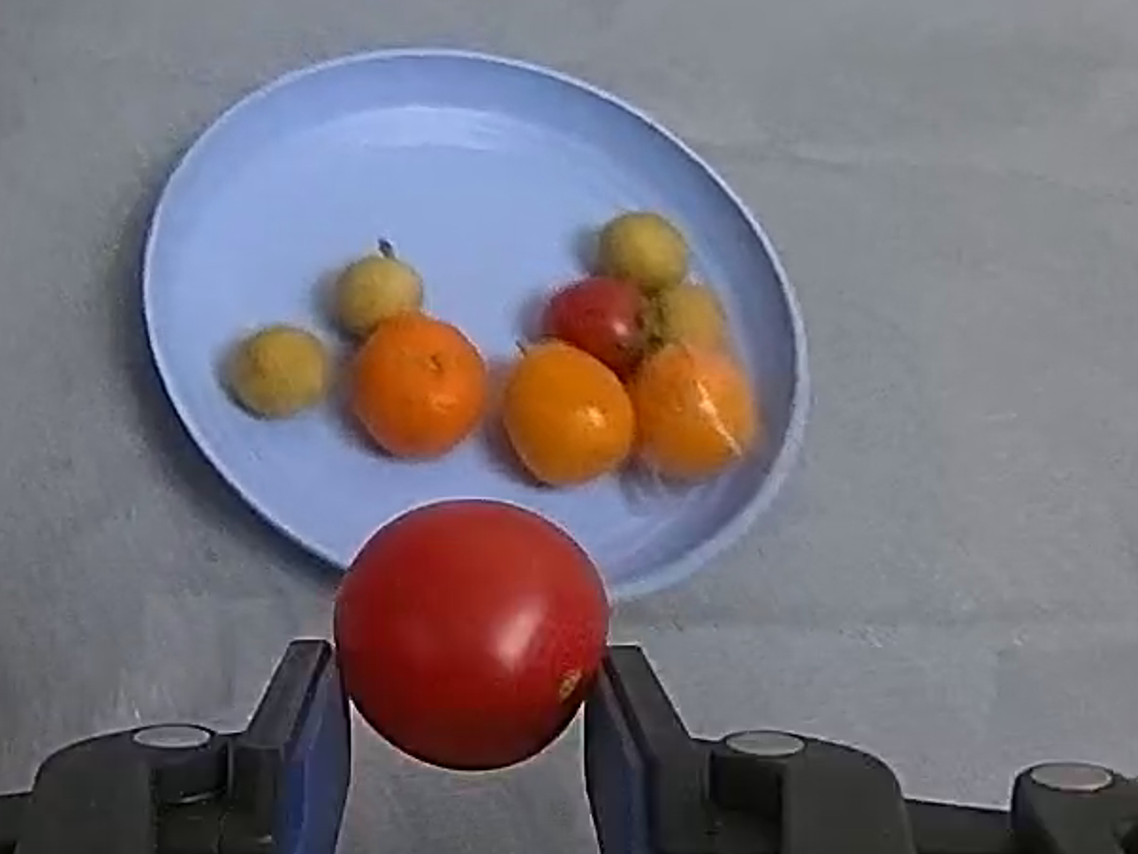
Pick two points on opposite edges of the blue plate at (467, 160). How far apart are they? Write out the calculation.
Real size ≈ 19.6 cm
Opposite edges: (142, 280), (803, 355)
Size in the image = √((803 − 142)² + (355 − 280)²) = 665 px
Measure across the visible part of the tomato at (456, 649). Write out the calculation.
Real size ≈ 2.8 cm
Opposite edges: (406, 751), (526, 511)
Size in the image = √((526 − 406)² + (751 − 511)²) = 268 px
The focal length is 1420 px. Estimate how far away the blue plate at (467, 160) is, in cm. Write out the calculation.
Distance = focal length × real size / size in the image = 1420 × 19.6 / 665 = 41.9 cm
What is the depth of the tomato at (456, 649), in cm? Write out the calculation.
Distance = focal length × real size / size in the image = 1420 × 2.8 / 268 = 14.8 cm
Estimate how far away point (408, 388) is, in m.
0.380
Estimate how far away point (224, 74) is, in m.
0.469
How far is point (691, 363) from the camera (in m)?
0.393
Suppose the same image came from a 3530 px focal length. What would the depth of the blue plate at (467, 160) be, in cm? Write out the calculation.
Distance = focal length × real size / size in the image = 3530 × 19.6 / 665 = 104.0 cm
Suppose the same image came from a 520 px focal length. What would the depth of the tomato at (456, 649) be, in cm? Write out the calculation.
Distance = focal length × real size / size in the image = 520 × 2.8 / 268 = 5.4 cm
